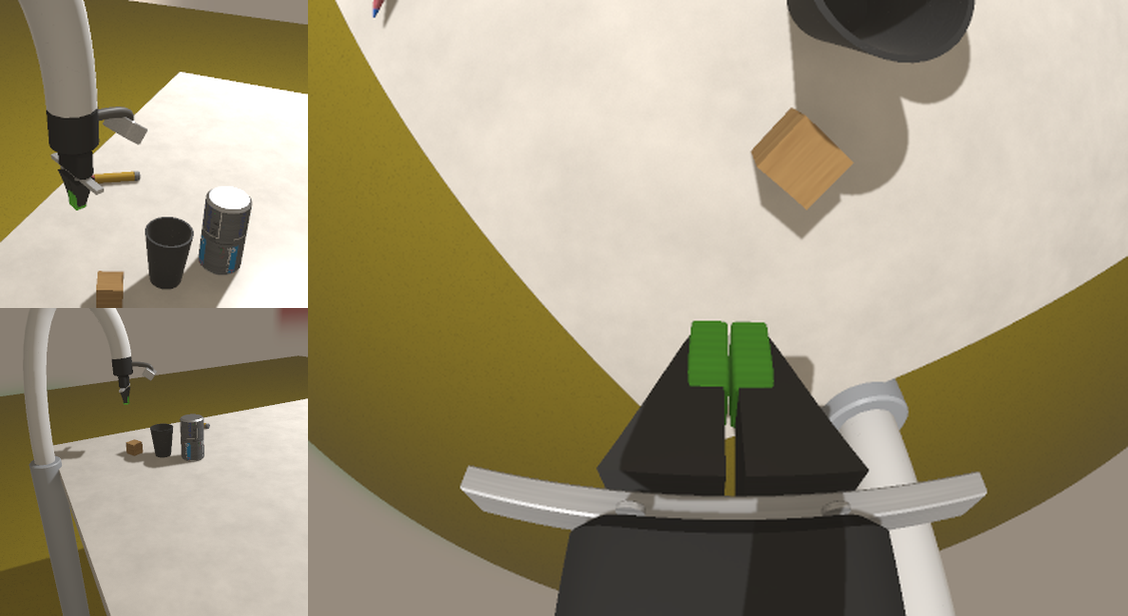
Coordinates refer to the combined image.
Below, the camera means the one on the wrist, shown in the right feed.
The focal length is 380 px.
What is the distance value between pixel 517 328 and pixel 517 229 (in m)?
0.980

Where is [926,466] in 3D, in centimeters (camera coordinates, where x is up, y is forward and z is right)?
(-82.2, 165.7, 108.1)

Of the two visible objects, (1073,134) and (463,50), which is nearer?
(463,50)

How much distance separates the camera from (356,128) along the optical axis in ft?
2.111

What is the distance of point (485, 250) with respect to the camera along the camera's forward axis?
0.907 m

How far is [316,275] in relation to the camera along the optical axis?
35.99 inches

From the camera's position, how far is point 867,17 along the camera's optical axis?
0.496ft

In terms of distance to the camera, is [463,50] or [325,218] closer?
[463,50]

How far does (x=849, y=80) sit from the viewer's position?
0.591 ft

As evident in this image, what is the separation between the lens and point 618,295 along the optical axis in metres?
0.267

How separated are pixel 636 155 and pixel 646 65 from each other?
54 mm

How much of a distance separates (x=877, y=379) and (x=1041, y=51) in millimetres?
307

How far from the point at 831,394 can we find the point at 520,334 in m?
1.049

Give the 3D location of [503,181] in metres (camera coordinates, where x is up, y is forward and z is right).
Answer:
(0.083, 0.211, -0.139)

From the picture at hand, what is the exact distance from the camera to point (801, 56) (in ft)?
0.568

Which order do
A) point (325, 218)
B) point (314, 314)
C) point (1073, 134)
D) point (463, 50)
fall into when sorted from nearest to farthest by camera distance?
point (463, 50) → point (1073, 134) → point (325, 218) → point (314, 314)

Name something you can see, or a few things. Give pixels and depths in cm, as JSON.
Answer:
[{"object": "cube", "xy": [799, 158], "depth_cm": 17.5}]

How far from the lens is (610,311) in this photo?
0.903ft
